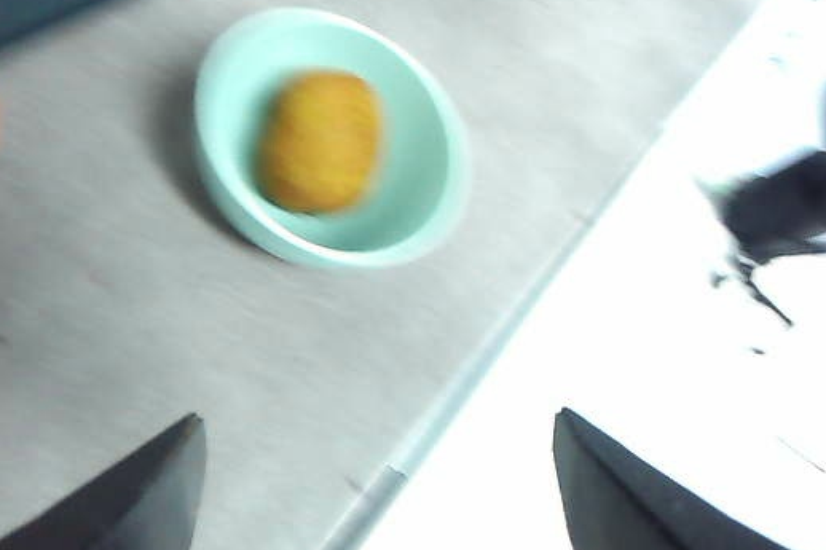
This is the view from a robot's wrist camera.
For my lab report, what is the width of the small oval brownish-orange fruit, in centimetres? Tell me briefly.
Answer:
Maybe 5.2cm.
